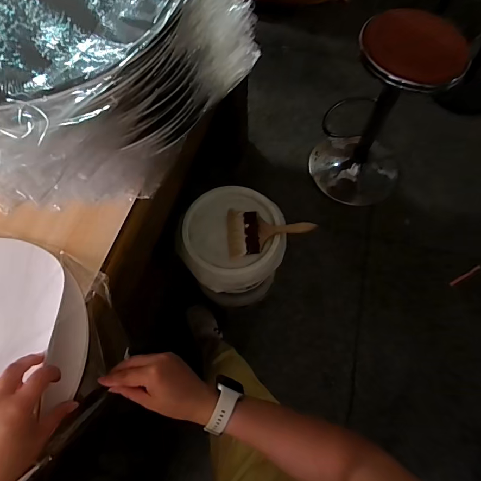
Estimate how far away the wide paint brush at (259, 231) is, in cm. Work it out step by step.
Opposite edges: (226, 226), (317, 226)
True span parallel to the image plane ≈ 22.4 cm
Apparent span = 317 − 226 = 91 px
Focal length ≈ 340 px
Distance from the camera = focal length × true span ÷ apparent span = 340 × 22.4 ÷ 91 = 83.7 cm
